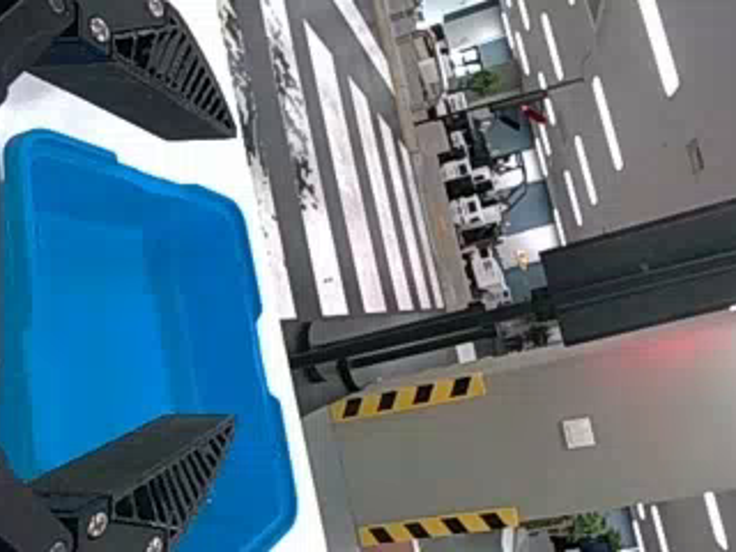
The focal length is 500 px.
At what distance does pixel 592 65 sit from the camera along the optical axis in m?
6.217

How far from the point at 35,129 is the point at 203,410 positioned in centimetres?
29.4

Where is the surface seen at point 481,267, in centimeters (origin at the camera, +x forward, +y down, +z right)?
(802.5, -13.2, 186.7)

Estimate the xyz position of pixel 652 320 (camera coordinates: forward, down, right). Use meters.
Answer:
(1.594, 0.152, 0.957)

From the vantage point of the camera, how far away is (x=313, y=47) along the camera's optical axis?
12.534 feet

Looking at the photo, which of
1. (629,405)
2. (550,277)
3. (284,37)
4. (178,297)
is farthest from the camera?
(284,37)

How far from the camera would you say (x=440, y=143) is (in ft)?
23.397

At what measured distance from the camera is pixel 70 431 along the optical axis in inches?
15.84

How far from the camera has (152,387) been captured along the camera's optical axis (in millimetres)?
488

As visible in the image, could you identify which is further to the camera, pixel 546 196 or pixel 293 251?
pixel 546 196

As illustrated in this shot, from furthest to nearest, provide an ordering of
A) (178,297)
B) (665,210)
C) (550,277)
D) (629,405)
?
(665,210), (629,405), (550,277), (178,297)

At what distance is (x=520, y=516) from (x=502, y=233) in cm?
610.7

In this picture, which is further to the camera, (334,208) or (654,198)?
(654,198)

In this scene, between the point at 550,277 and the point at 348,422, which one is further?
the point at 348,422

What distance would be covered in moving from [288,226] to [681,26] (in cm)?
344.2

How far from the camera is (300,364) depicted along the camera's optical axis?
1.836 m

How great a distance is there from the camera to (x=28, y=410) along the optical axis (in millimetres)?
293

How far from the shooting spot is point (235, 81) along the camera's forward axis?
247.5cm

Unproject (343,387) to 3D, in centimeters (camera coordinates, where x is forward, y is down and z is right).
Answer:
(286.0, 63.2, -13.0)

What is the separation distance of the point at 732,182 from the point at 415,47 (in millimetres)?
4949

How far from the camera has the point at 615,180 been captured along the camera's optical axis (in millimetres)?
6539

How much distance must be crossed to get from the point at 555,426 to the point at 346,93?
130.49 inches

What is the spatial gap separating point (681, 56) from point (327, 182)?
301.6 cm
